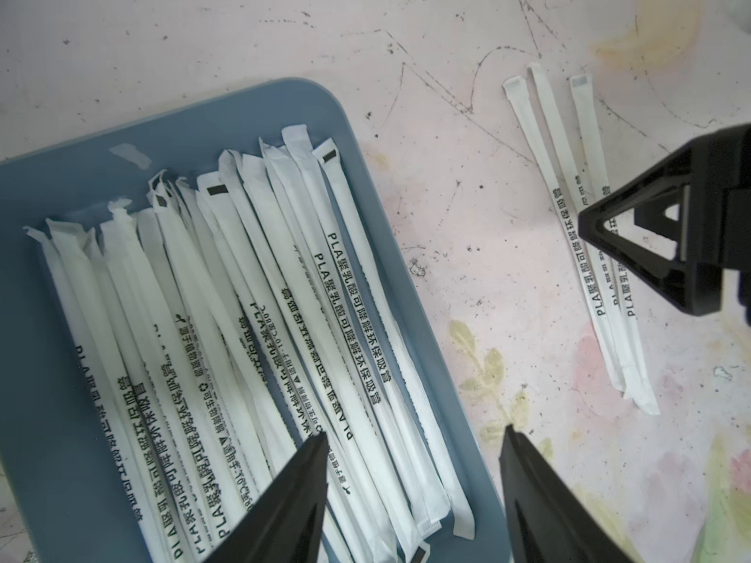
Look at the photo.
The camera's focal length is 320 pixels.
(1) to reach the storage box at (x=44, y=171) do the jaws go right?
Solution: no
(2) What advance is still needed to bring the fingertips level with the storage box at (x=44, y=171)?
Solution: It's 8.9 centimeters.
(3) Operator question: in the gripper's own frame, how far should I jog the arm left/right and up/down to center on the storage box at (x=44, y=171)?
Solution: It's 17.4 centimeters to the left and 6.3 centimeters up.
